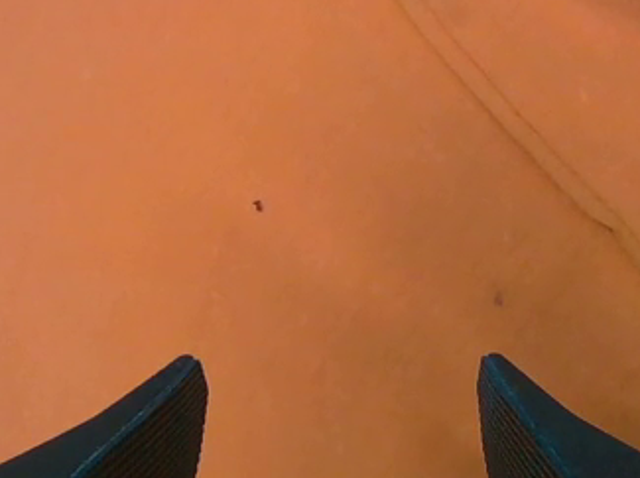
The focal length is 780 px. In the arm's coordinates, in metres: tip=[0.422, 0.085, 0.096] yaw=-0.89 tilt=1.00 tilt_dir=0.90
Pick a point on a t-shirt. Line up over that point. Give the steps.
T-shirt: at (127, 91)
Spot straight below the gripper: (434, 362)
Offset right in the image ~ -0.103 m
Offset up in the image ~ 0.089 m
Image right, in the arm's axes = (cos(yaw), sin(yaw)) = (cos(-0.89), sin(-0.89)) = (0.629, -0.777)
Image up, in the arm's axes = (-sin(yaw), cos(yaw)) = (0.777, 0.629)
Move = offset right * image right + offset up * image up = -0.103 * (0.629, -0.777) + 0.089 * (0.777, 0.629) = (0.004, 0.136) m
Goal = tip + move = (0.422, 0.085) + (0.004, 0.136) = (0.426, 0.221) m
Distance to move = sqrt(0.004**2 + 0.136**2) = 0.136 m
Lined up already (within 0.02 m)? 0.136 >= 0.02, so no
